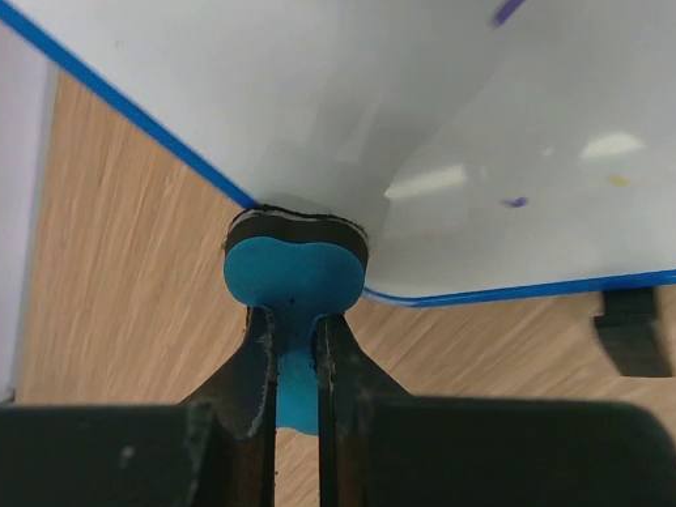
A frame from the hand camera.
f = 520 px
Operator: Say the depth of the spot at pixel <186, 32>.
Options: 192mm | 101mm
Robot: 101mm
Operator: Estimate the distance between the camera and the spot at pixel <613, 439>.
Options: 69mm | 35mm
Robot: 35mm
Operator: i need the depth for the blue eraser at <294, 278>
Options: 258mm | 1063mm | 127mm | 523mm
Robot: 127mm
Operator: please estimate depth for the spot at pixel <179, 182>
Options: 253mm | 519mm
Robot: 253mm
